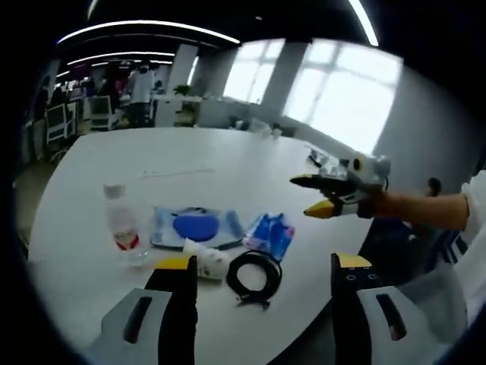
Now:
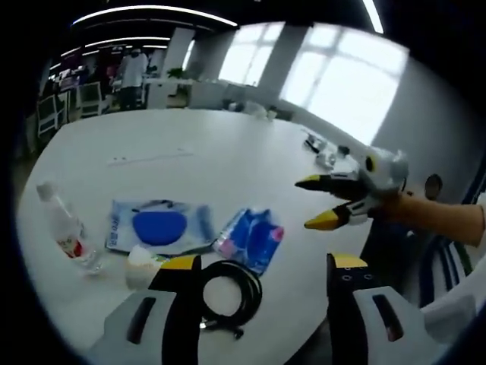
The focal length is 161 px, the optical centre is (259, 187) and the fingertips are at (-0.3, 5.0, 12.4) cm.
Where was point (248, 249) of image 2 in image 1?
[270, 241]
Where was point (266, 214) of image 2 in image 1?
[280, 217]
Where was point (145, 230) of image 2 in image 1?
[185, 230]
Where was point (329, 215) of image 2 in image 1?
[325, 203]
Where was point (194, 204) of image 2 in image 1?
[223, 210]
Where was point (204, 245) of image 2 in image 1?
[235, 241]
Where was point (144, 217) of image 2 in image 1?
[183, 219]
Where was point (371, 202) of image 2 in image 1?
[360, 195]
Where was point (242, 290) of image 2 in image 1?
[266, 272]
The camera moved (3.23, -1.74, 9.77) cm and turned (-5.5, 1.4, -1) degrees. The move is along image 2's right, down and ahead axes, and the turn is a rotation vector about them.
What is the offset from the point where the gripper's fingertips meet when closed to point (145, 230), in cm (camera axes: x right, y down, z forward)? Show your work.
Same point in image 1: (185, 230)
Lens distortion: too large to triangulate
Depth ≈ 22.7 cm
Right of the camera ≈ -20.3 cm
Down from the camera ≈ 7.7 cm
From the fingertips = (right, down, depth) − fingertips = (-20.3, 7.7, 22.7) − (-0.3, 5.0, 12.4) = (-20.0, 2.7, 10.3) cm
Between the fingers? no
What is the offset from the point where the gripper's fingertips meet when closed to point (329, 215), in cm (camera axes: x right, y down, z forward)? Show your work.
Same point in image 1: (325, 203)
Lens distortion: too large to triangulate
Depth ≈ 21.2 cm
Right of the camera ≈ 9.9 cm
Down from the camera ≈ 3.9 cm
From the fingertips = (right, down, depth) − fingertips = (9.9, 3.9, 21.2) − (-0.3, 5.0, 12.4) = (10.2, -1.1, 8.8) cm
Between the fingers? no
